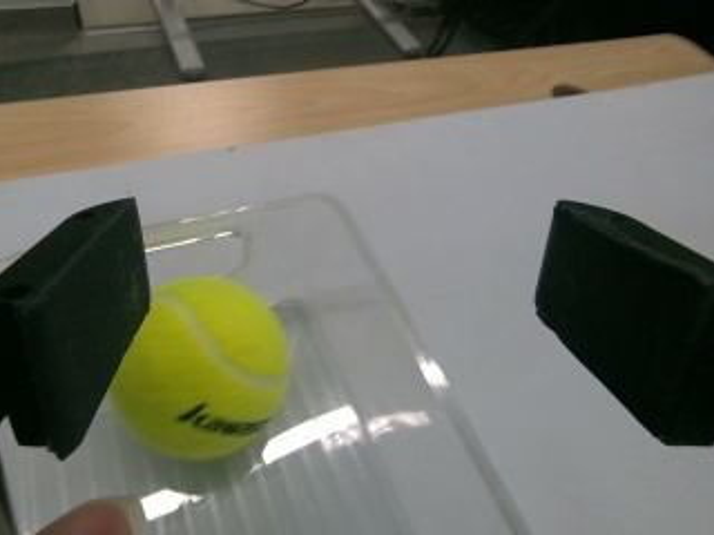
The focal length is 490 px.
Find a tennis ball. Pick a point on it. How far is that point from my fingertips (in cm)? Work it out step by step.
Where the fingertips would meet: pixel (333, 246), depth ≈ 10.8 cm
Tennis ball: pixel (201, 375), depth ≈ 15.8 cm
Ahead = object depth − fingertip depth = 15.8 − 10.8 = 5.0 cm
Right of the fingertips ≈ -4.1 cm
Down from the fingertips ≈ 4.0 cm
Total distance = √(ahead² + right² + down²) = √(5.0² + (-4.1)² + 4.0²) = 7.6 cm
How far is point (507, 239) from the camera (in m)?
0.304
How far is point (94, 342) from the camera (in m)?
0.080
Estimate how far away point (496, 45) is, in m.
1.781
